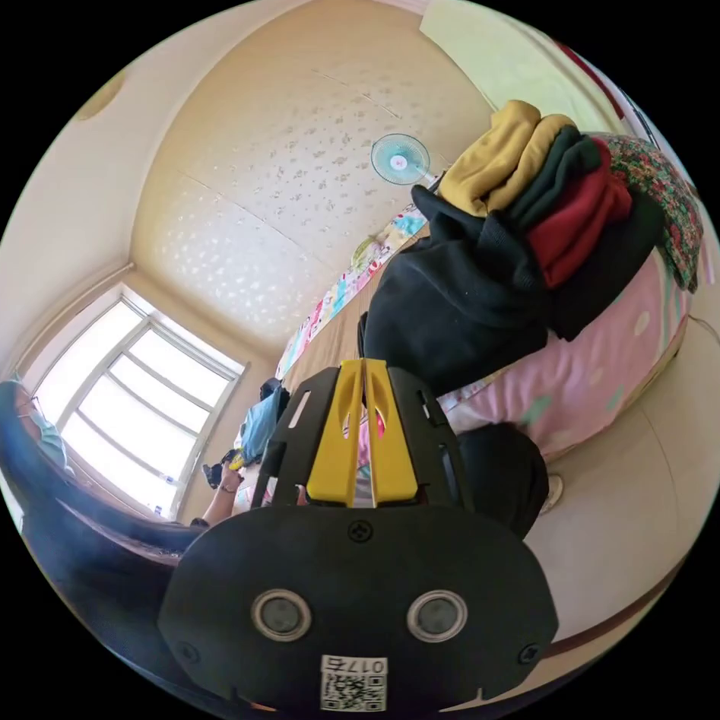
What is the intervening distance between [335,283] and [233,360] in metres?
1.531

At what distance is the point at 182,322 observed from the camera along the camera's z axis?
82.36 inches

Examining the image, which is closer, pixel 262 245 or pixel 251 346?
pixel 262 245

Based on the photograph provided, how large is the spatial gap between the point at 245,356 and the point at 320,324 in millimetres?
1478

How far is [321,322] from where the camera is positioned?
5.164ft

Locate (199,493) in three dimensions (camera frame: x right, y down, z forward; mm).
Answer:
(-1468, 1195, 1388)

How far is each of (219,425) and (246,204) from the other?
2.200 meters

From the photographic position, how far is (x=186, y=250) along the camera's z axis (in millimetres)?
1794

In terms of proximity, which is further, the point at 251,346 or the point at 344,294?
the point at 251,346

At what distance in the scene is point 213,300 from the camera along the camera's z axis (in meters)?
2.213

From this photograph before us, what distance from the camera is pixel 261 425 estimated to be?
998 millimetres

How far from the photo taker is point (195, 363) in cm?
220.0

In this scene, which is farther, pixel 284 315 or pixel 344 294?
pixel 284 315

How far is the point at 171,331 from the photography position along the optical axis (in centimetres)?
207.8

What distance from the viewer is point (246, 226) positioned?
67.83 inches

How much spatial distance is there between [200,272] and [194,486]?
2.283m

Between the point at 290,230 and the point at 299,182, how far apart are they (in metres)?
0.477

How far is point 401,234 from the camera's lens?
1289 mm

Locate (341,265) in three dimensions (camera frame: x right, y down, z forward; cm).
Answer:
(-17.9, -92.9, 199.9)

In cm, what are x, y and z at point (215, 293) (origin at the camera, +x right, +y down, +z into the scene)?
(-172.2, -81.0, 215.5)

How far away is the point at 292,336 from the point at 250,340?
2.001 feet
